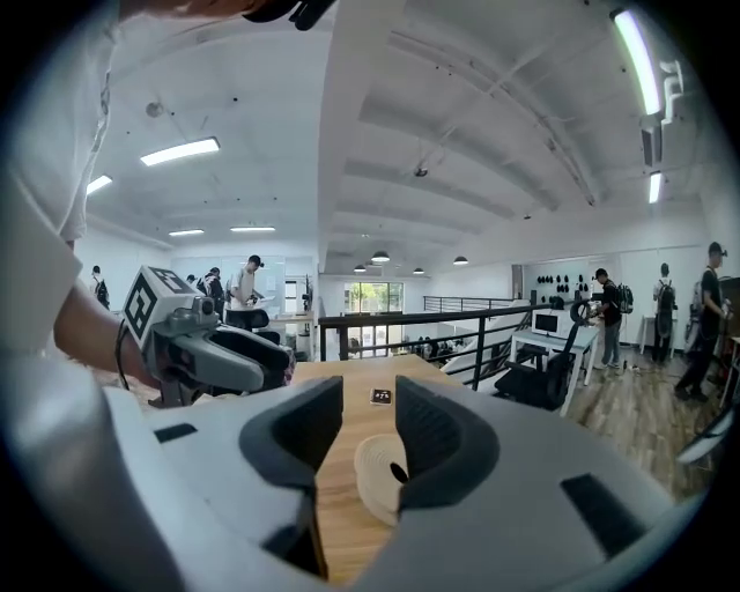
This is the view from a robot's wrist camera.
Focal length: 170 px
### Can you measure pixel [413, 178] to pixel [428, 204] (metres)?
1.24

### How far is pixel [282, 184] from pixel [276, 274] (metres)?
2.79

### Distance of pixel [413, 178] from the lens (metres)?
3.38

### Tell me how far into the scene pixel [248, 223] sits, measured from the camera. Give it in metres.
4.57

### Has pixel [378, 287] got more than 4 metres of space between it and the camera?
Yes.

### How far away from the viewer does pixel [428, 204] sit (metres)?
4.42

### Which is closer to where the photo was taken from, pixel [282, 184] or pixel [276, 274]?
pixel [282, 184]

